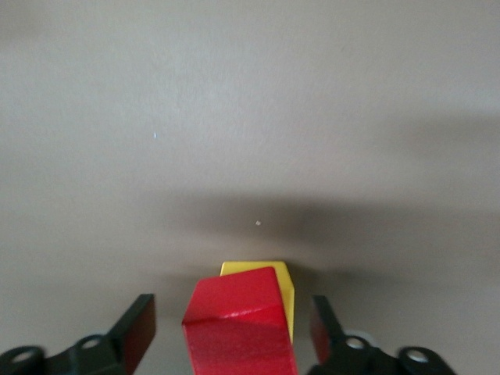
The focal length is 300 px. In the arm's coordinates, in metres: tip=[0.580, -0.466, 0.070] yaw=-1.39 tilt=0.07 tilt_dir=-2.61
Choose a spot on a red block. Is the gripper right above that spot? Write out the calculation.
Red block: at (235, 327)
Spot straight below the gripper: (233, 305)
Offset right in the picture ≈ 0.001 m
Offset up in the picture ≈ -0.005 m
Picture right, in the arm's axes = (cos(yaw), sin(yaw)) = (cos(-1.39), sin(-1.39)) = (0.180, -0.984)
Picture up, in the arm's axes = (-sin(yaw), cos(yaw)) = (0.984, 0.180)
Move = offset right * picture right + offset up * picture up = 0.001 * (0.180, -0.984) + (-0.005) * (0.984, 0.180) = (-0.005, -0.002) m
Target = tip + move = (0.580, -0.466) + (-0.005, -0.002) = (0.575, -0.468) m
Distance to move = sqrt((-0.005)^2 + (-0.002)^2) = 0.005 m
Lined up (within 0.02 m)? 0.005 < 0.02, so yes
